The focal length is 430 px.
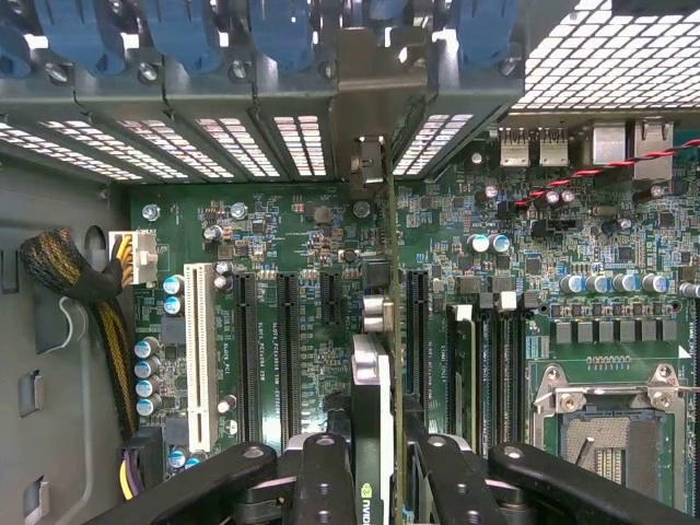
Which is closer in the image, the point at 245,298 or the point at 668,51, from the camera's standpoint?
the point at 668,51

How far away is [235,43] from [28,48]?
1.74 inches

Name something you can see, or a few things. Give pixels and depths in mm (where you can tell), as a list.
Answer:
- blue clips (174, 33): 85 mm
- graphics card (373, 393)
- motherboard (272, 246): 207 mm

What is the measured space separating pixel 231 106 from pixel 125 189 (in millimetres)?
128

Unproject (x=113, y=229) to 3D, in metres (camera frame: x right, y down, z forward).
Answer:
(-0.110, -0.018, 0.200)

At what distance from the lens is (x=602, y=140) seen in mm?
181

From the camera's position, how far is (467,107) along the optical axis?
0.354 ft

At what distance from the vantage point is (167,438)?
0.671 ft

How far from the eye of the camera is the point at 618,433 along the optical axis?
0.21 metres

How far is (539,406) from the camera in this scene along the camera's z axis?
8.25 inches

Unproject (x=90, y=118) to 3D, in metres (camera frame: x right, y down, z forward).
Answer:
(-0.066, -0.038, 0.108)

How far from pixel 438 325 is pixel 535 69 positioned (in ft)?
0.39

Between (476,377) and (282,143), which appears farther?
(476,377)

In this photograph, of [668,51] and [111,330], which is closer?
[668,51]

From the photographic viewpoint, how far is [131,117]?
109 millimetres

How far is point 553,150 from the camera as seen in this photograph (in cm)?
19.3

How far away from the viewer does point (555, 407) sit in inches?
8.23

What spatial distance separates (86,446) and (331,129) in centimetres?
16.6
